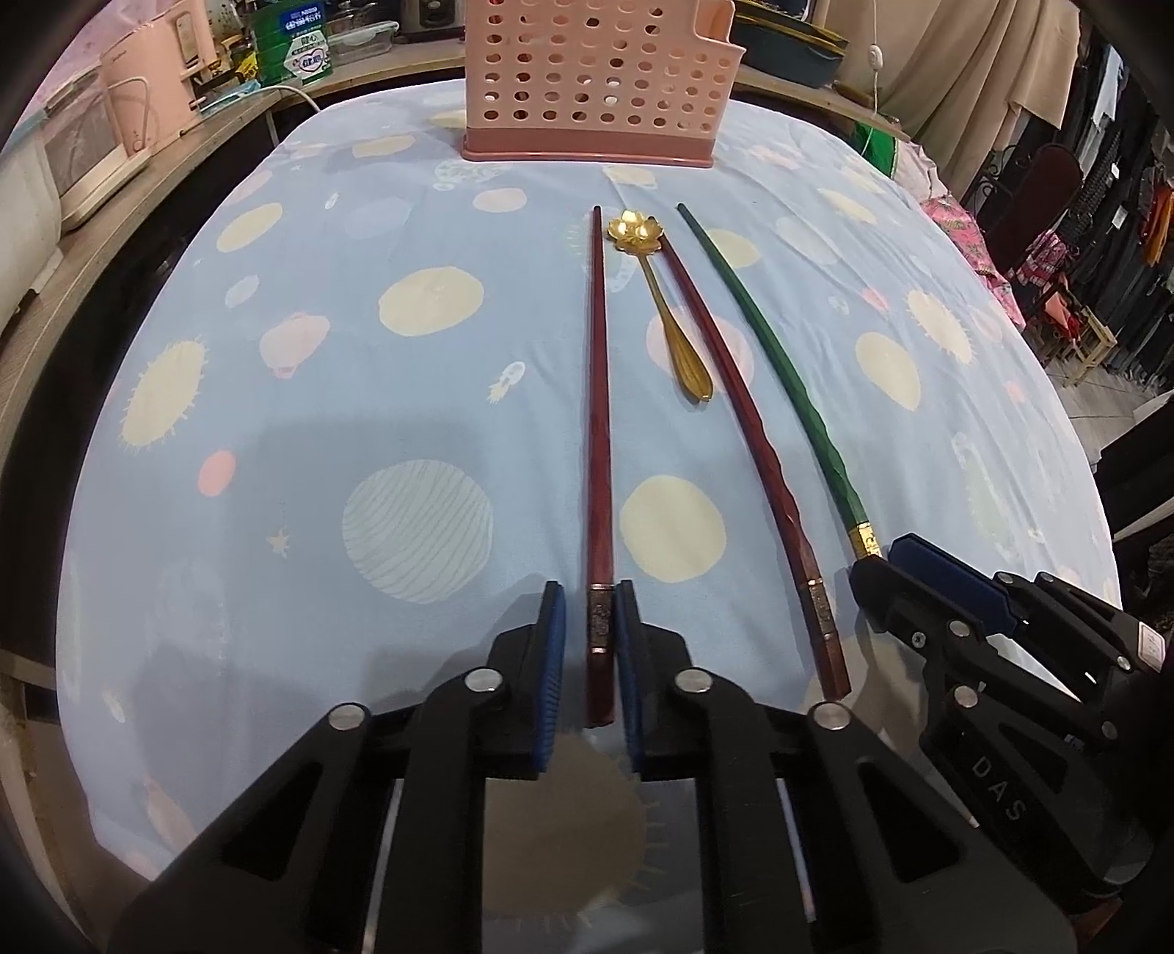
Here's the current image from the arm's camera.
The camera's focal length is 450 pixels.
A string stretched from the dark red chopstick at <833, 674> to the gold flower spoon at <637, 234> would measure 0.207 m.
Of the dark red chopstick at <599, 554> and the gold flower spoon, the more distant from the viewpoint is the gold flower spoon.
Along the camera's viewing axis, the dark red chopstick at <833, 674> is 0.115 m out.
